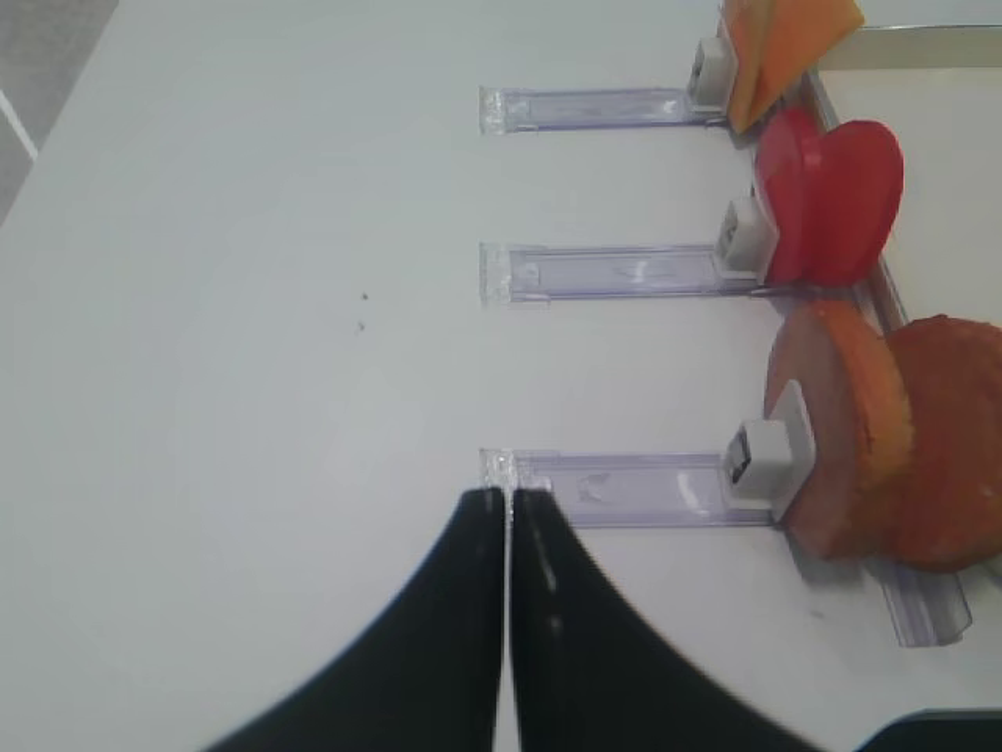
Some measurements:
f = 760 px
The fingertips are 20.0 centimetres off the table.
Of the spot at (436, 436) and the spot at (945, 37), the spot at (436, 436) is lower.
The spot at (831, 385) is 8.4 centimetres above the table.
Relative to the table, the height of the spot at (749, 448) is 4.1 centimetres.
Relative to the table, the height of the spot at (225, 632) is 0.0 centimetres.
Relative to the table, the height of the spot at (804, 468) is 4.9 centimetres.
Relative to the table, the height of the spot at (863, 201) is 7.0 centimetres.
